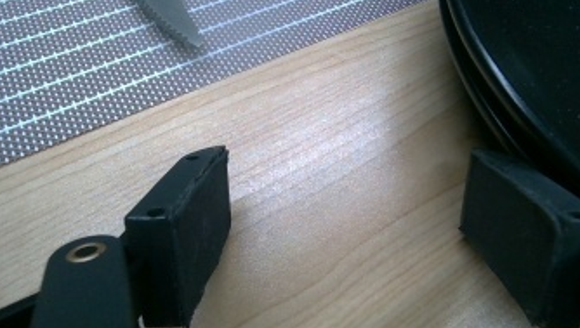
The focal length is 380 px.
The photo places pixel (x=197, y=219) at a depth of 75 mm.
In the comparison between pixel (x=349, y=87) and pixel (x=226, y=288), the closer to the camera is pixel (x=226, y=288).
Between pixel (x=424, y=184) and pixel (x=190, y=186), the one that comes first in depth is pixel (x=190, y=186).
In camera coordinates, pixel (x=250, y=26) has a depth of 144 mm.
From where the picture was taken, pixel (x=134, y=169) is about 113 mm away.
